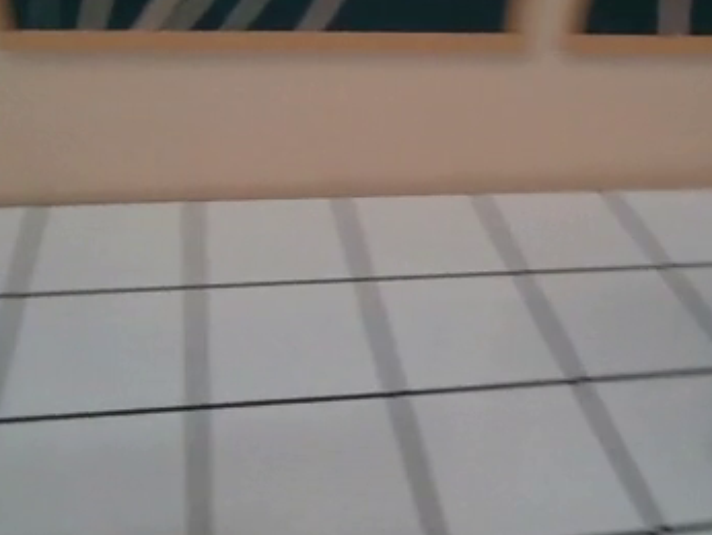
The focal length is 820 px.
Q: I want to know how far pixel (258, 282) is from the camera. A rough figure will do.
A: Depth: 49 centimeters.
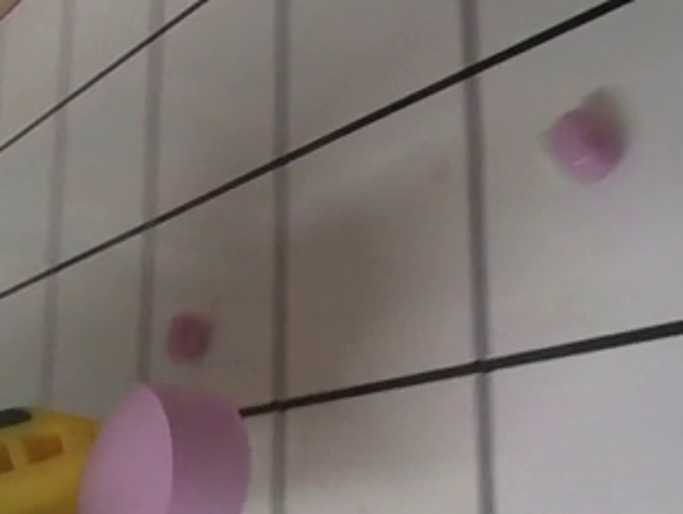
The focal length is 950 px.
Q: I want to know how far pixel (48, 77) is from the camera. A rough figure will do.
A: Depth: 59 centimeters.
